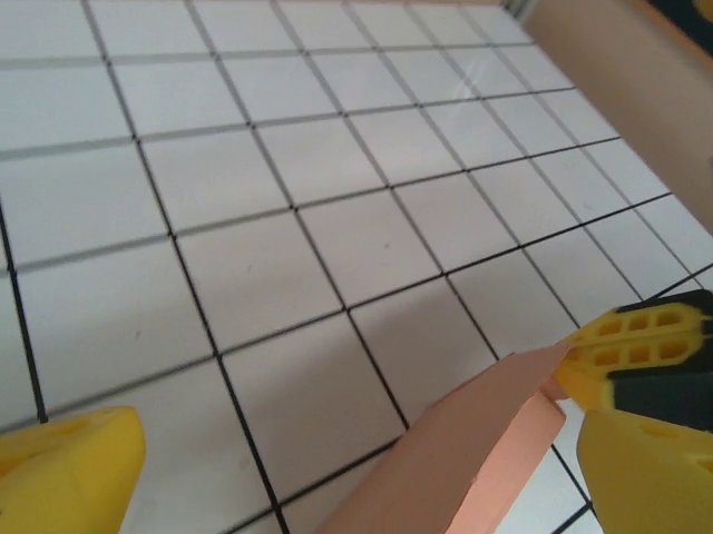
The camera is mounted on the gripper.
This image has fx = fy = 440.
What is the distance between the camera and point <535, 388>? 18.7 centimeters
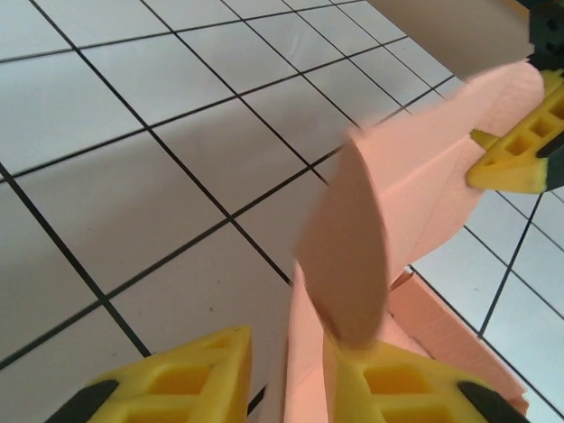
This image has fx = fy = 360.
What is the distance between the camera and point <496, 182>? 19.9 centimeters
